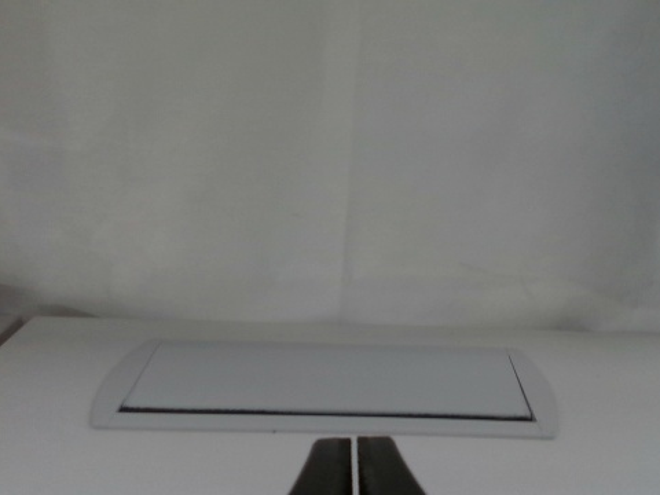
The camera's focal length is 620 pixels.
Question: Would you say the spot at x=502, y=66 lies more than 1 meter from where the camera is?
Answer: No.

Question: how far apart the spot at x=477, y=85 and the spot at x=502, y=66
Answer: Just about 0.023 meters.

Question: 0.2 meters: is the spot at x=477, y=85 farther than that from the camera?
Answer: Yes.

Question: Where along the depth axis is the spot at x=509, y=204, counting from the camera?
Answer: The depth is 0.526 meters.

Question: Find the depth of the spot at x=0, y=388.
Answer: Estimated at 0.490 meters.

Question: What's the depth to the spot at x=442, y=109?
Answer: Estimated at 0.492 meters.

